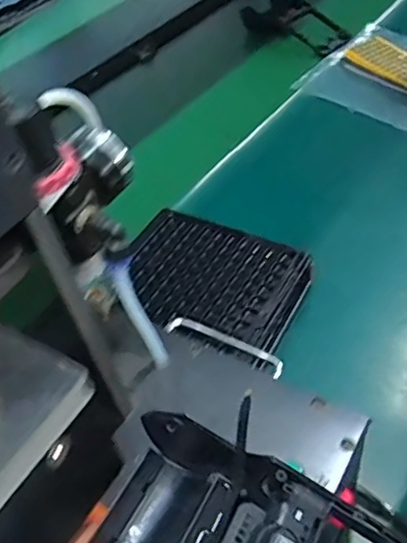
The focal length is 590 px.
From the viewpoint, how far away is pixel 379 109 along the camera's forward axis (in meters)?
0.747

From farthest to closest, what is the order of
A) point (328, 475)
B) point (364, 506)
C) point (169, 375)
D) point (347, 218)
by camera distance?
point (347, 218), point (364, 506), point (169, 375), point (328, 475)

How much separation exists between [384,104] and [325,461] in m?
0.566

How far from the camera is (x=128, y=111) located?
0.990 m

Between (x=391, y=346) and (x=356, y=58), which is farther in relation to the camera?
(x=356, y=58)

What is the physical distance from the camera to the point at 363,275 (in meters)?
0.571

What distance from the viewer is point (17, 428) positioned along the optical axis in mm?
191

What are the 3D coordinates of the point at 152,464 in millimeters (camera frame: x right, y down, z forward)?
(-25, 97, 297)

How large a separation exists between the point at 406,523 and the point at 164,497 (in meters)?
0.203

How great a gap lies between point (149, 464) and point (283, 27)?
2.632ft

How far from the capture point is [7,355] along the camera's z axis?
212 millimetres

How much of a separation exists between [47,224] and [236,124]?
685 millimetres

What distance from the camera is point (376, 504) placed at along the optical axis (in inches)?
15.92

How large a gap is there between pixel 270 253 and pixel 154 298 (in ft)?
0.379

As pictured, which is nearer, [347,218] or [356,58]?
[347,218]

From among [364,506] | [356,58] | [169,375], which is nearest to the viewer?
[169,375]

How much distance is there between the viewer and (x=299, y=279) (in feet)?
1.678

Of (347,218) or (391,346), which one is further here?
(347,218)

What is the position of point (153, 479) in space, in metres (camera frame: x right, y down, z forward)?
(-0.024, 0.102, 0.293)

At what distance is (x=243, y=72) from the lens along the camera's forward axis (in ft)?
2.807

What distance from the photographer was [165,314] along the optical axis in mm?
491

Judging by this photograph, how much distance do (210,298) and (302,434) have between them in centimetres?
19.4

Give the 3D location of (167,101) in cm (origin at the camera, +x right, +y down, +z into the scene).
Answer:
(-5.8, -28.5, 98.4)
